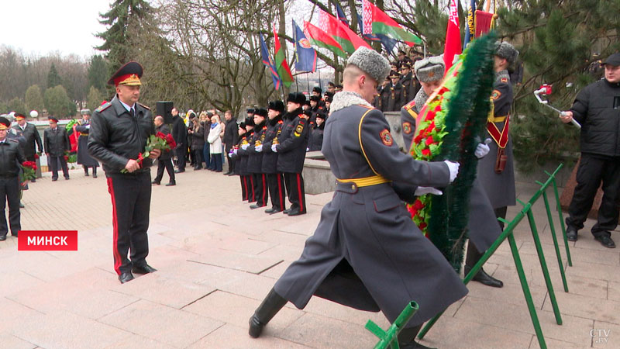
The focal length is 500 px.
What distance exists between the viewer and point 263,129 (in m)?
9.13

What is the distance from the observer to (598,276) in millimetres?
4320

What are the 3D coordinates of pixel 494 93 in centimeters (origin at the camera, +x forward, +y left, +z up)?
(429, -160, 70)

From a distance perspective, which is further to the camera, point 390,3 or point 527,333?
point 390,3

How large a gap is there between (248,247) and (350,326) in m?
2.43

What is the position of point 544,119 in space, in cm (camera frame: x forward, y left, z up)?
(604, -285, 66)

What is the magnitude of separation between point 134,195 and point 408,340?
10.5ft

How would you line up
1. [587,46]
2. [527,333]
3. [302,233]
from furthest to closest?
[302,233] > [587,46] > [527,333]

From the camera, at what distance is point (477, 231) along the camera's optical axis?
3506mm

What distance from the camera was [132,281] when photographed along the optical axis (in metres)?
4.71

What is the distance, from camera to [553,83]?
5934 millimetres

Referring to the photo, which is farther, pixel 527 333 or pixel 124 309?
pixel 124 309

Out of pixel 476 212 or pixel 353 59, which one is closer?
pixel 353 59

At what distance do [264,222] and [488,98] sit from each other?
5094 mm

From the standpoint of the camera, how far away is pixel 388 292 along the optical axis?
2.63 metres

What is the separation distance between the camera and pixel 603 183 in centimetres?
532

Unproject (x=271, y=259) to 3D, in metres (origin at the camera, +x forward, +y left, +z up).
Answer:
(5.11, 0.39, -0.87)

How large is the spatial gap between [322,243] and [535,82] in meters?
4.61

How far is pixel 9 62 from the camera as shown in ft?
163

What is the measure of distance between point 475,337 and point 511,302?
29.0 inches

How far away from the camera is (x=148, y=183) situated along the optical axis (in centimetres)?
503

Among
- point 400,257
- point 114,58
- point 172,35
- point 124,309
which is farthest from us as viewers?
point 114,58

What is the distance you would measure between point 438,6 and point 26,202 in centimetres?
1047
